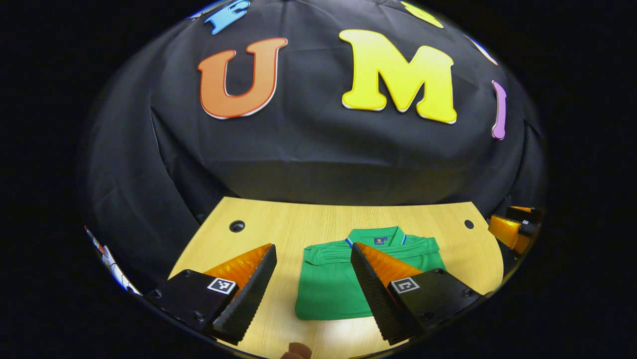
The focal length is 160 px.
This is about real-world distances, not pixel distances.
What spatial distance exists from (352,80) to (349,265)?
501mm

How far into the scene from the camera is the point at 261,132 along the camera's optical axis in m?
0.39

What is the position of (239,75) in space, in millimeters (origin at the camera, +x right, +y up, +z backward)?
(-202, 314, -287)

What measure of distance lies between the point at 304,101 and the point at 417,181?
418 mm

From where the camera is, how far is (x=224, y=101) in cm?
32.8

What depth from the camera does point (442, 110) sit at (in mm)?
291

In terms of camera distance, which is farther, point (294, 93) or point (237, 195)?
point (237, 195)

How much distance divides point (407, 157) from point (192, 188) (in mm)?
771

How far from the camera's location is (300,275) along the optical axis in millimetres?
311

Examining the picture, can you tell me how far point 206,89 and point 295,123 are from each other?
1.016 ft

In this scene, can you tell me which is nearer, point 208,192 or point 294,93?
point 294,93

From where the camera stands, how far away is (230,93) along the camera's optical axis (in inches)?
12.44

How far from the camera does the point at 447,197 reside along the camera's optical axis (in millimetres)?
463

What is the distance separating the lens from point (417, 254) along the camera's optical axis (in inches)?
12.69

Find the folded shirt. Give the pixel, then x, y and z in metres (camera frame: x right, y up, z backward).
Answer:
[348, 284], at (0.070, -0.257, -0.280)

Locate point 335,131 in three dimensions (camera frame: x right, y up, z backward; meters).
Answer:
(0.046, 0.143, -0.380)

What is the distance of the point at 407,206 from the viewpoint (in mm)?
501
